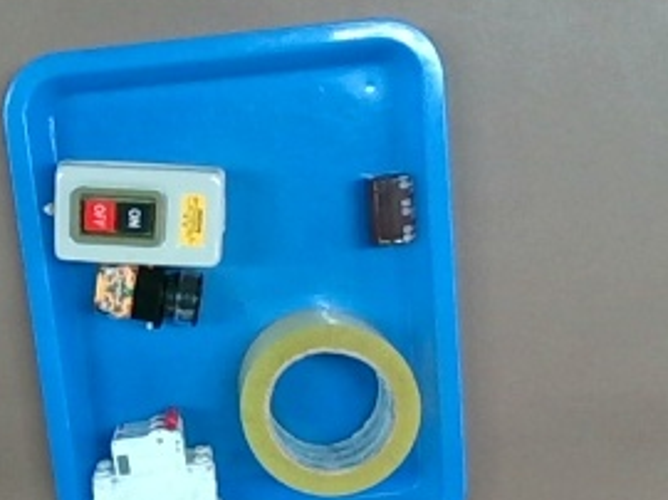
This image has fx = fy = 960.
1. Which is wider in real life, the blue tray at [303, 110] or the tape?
the blue tray
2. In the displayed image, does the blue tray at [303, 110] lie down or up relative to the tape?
up
